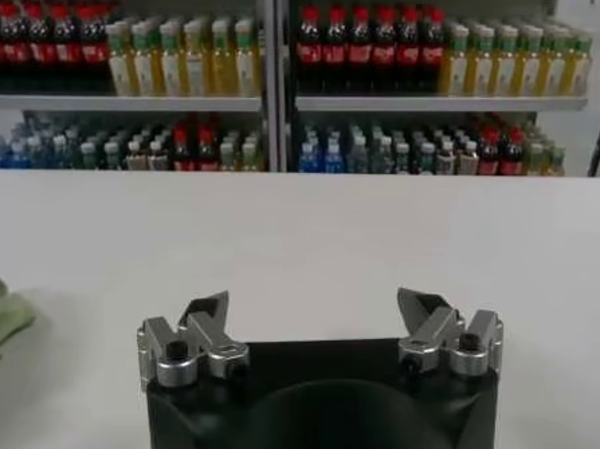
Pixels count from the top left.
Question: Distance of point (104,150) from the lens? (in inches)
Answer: 56.3 in.

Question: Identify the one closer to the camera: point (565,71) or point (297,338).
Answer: Point (297,338).

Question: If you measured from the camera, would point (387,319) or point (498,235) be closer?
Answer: Point (387,319).

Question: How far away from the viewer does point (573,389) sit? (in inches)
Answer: 10.2 in.

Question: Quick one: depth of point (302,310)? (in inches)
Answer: 13.0 in.

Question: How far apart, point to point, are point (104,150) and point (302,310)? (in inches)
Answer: 50.8 in.

